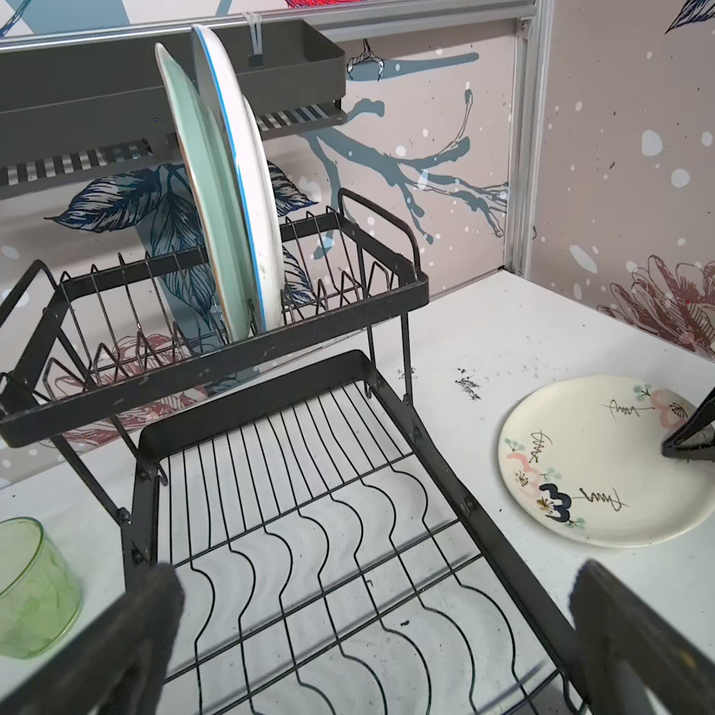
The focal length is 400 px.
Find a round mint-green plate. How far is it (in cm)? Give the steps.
Position in the image: (198, 130)
Edges: (193, 193), (235, 182)
Size in pixels = sqrt((235 - 193)^2 + (193 - 182)^2) = 43 px
True size: about 2.2 cm
Distance = focal length * true size / size in pixels = 400 * 2.2 / 43 = 20.5 cm
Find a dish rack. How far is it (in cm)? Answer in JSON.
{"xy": [364, 599], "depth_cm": 34.4}
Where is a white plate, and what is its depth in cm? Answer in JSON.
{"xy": [587, 472], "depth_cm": 42.5}
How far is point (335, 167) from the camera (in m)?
0.617
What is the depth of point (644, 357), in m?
0.565
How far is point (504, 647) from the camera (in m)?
0.314
